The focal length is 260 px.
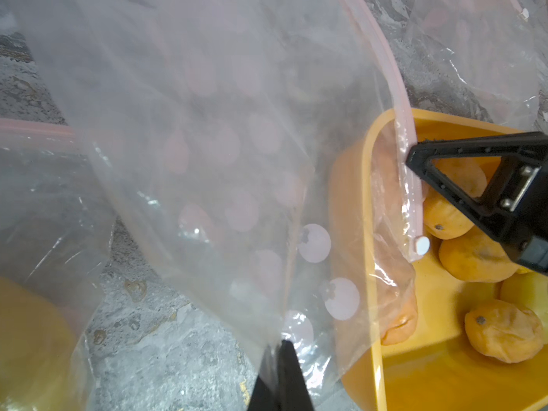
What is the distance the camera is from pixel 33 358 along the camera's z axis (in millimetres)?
117

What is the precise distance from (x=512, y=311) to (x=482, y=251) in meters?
0.079

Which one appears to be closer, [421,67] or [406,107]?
[406,107]

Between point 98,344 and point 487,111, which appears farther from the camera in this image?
point 487,111

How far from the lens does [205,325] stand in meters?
0.195

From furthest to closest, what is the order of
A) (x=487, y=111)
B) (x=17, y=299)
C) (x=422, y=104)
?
(x=487, y=111) → (x=422, y=104) → (x=17, y=299)

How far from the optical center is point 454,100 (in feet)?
1.111

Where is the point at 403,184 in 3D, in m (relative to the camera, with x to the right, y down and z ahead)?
(0.092, -0.014, 0.183)

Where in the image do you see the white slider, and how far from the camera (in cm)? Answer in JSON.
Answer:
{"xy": [421, 245], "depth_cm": 18.9}

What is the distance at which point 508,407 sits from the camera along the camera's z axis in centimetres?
21.4

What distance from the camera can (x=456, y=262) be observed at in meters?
0.254

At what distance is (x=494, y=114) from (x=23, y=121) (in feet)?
1.726

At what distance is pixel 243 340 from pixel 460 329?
10.37 inches

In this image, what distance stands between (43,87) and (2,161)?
5.0 cm

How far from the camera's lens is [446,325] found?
29.0 cm

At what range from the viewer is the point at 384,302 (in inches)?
6.71

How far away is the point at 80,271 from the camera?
169 millimetres

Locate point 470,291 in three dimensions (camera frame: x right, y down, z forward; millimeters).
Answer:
(238, 98, 310)
